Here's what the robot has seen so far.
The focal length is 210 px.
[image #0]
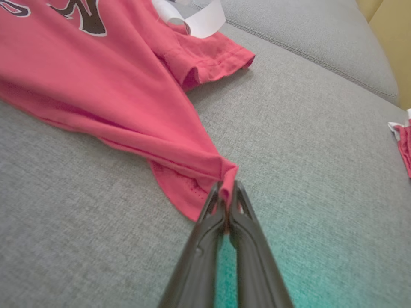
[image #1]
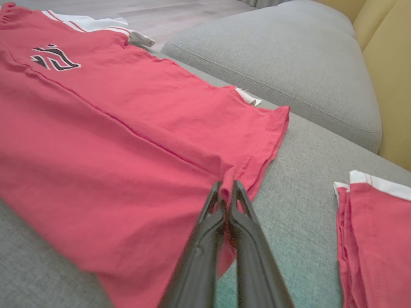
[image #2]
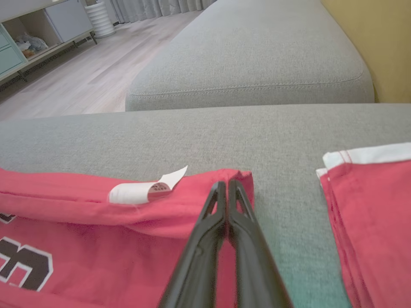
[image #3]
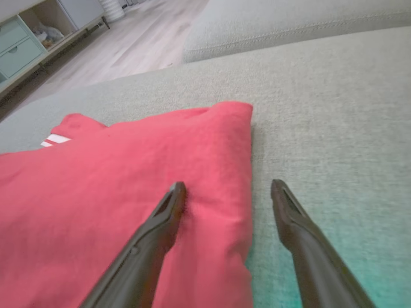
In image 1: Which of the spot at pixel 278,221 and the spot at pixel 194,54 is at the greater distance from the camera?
the spot at pixel 194,54
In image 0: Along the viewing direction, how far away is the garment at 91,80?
133 millimeters
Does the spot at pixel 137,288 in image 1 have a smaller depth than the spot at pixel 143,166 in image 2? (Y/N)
Y
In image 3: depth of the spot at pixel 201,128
119 millimeters
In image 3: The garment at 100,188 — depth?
110 millimeters
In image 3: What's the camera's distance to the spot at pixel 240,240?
85 millimeters
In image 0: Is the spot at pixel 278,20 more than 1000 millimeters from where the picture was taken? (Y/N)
N
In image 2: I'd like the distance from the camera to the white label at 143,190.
135 millimeters
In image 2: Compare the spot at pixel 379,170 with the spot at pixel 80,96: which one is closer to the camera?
the spot at pixel 379,170
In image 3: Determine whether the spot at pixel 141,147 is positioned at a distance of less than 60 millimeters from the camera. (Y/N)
N
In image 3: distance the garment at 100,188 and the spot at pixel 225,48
407 millimeters
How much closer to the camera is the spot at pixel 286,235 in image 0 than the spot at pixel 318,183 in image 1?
82 millimeters
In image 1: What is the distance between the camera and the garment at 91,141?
163 millimeters
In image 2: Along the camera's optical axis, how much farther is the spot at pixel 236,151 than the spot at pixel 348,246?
97 millimeters
